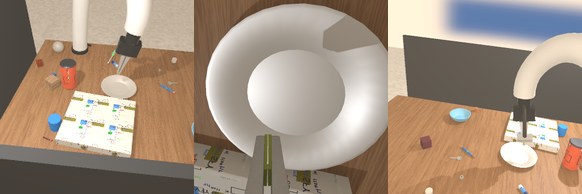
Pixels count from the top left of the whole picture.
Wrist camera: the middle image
- gripper advance to level with the plate at (302, 85): 70 mm
- the plate at (302, 85) lateral position vs fingertips: 30 mm to the right
